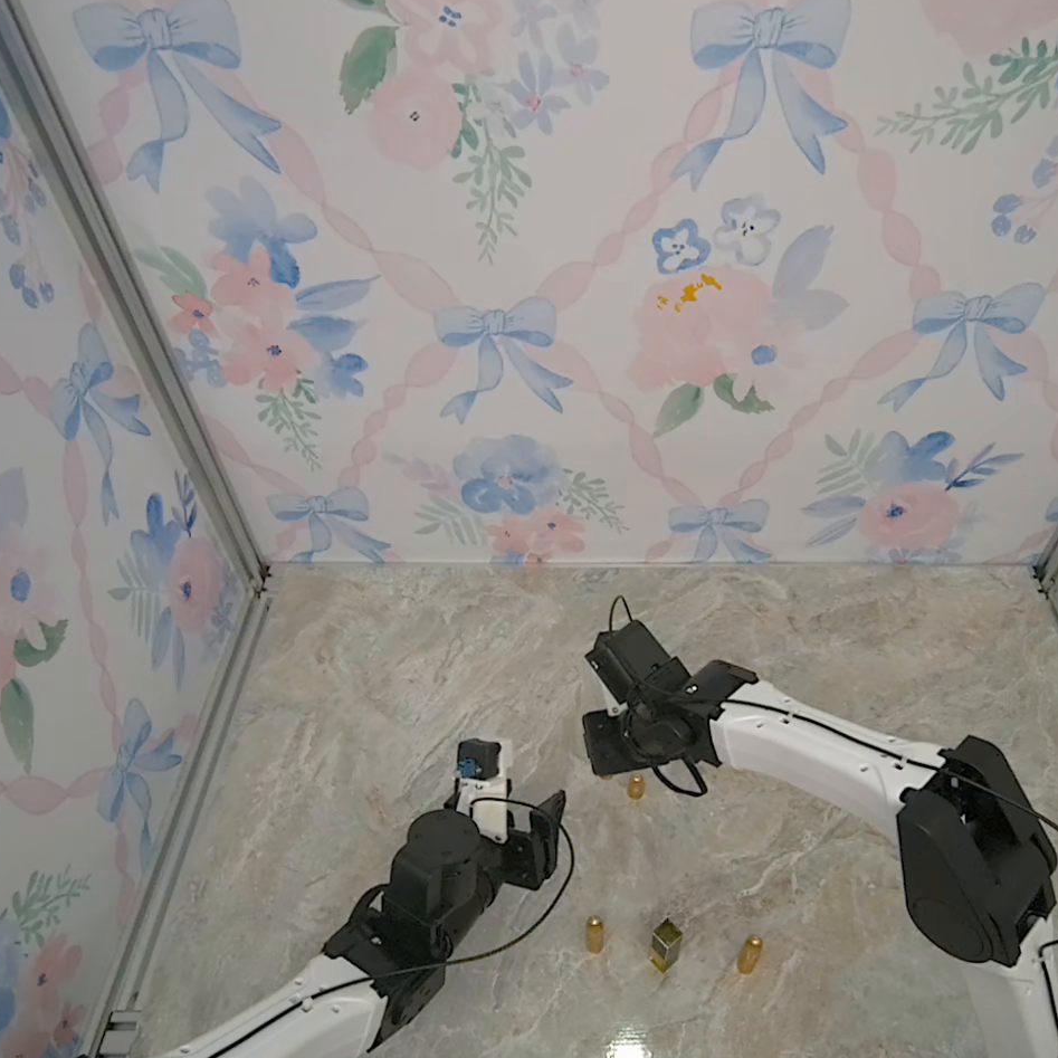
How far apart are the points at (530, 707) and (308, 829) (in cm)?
30.3
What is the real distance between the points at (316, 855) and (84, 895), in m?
0.23
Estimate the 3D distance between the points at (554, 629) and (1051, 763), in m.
0.66
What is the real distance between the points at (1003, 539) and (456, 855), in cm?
98.7
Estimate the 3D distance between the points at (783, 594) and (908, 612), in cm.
17.7
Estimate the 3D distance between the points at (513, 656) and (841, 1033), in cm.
60.2
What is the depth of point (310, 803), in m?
0.99
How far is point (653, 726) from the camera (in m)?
0.72
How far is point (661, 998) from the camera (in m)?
0.85
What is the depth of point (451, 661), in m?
1.13
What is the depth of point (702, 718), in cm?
67.1
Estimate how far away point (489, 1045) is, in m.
0.82
